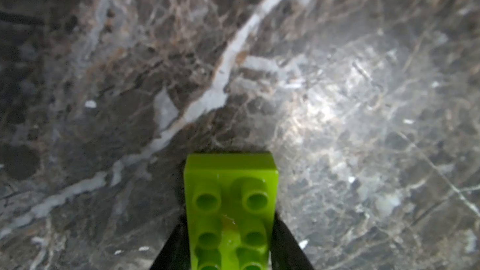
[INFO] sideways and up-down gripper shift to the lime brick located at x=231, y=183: 0 centimetres right, 3 centimetres up
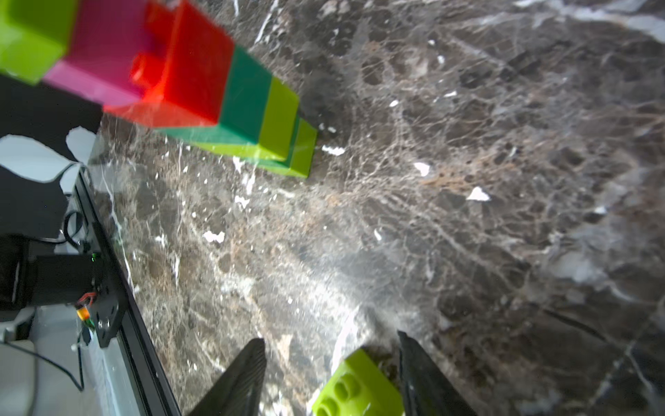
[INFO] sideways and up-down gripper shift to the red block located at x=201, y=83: 5 centimetres left, 9 centimetres up
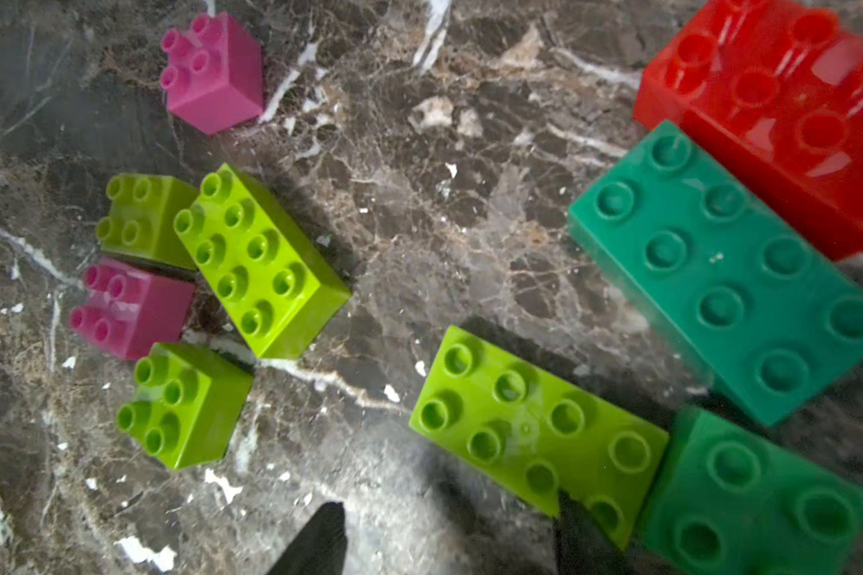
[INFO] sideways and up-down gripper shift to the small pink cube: 12 centimetres left, 2 centimetres up
